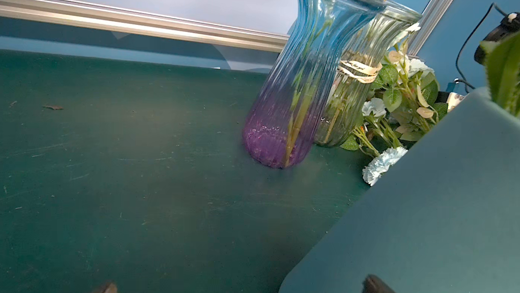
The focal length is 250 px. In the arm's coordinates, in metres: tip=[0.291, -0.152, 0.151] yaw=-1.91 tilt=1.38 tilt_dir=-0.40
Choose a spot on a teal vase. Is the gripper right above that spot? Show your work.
Teal vase: pixel (449, 226)
Going straight down, the gripper lands: below the image
Gap right in the image ≈ 0.082 m
Gap up in the image ≈ 0.016 m
Image right, in the arm's axes = (cos(yaw), sin(yaw)) = (cos(-1.91), sin(-1.91)) = (-0.333, -0.943)
Image up, in the arm's axes = (-sin(yaw), cos(yaw)) = (0.943, -0.333)
Move = gap right * image right + gap up * image up = 0.082 * (-0.333, -0.943) + 0.016 * (0.943, -0.333) = (-0.012, -0.083) m
Target = tip + move = (0.291, -0.152) + (-0.012, -0.083) = (0.279, -0.235) m
Length of the move = sqrt((-0.012)^2 + (-0.083)^2) = 0.084 m
Lined up (within 0.02 m)? 0.084 >= 0.02, so no
